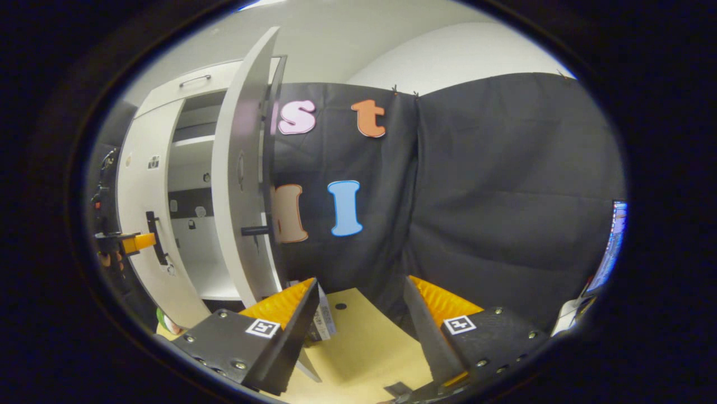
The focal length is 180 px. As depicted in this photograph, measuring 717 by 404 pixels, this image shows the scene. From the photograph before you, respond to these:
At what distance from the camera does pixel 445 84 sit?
59.5 centimetres

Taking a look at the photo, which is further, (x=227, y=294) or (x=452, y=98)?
(x=452, y=98)

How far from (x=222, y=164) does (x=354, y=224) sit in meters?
0.573

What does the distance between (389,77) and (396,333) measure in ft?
4.978

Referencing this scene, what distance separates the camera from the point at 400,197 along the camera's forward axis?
68.1 centimetres

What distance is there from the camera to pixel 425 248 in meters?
0.643

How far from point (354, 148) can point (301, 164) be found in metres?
0.202

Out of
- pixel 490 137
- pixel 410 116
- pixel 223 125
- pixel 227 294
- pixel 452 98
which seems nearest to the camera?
pixel 223 125

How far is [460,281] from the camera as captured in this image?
0.495m

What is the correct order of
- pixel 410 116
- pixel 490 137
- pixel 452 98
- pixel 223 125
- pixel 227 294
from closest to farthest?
pixel 223 125
pixel 227 294
pixel 490 137
pixel 452 98
pixel 410 116

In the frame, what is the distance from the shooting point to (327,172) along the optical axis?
2.003ft

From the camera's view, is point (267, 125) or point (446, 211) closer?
point (267, 125)

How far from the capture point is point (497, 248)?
39.3cm

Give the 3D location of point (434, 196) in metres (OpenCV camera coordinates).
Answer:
(0.271, -0.040, 0.612)

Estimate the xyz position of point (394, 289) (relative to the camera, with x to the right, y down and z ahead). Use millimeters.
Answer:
(163, 434, 743)

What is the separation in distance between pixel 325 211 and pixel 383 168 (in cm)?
28.2

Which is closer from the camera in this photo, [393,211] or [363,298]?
[363,298]

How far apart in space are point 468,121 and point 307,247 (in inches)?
30.32

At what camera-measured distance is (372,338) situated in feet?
1.156

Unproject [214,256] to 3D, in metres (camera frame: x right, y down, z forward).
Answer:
(-0.371, 0.145, 0.332)

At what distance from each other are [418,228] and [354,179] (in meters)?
0.326

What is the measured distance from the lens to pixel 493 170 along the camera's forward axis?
42.3 cm

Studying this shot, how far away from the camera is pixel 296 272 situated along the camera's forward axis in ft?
1.936
